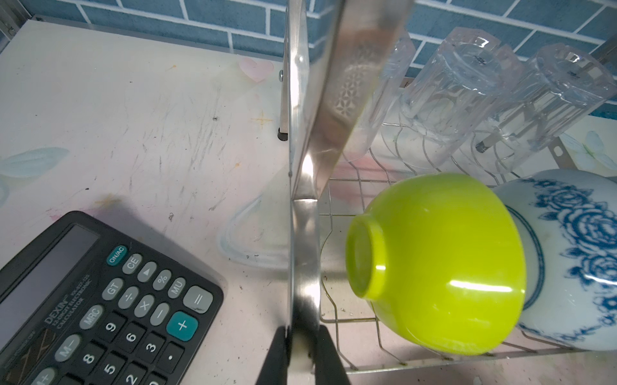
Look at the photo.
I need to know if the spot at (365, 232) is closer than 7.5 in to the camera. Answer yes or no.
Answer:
Yes
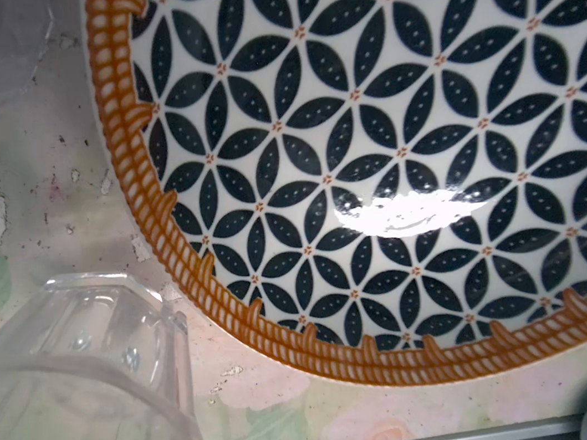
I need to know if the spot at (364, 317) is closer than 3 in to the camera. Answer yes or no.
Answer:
No
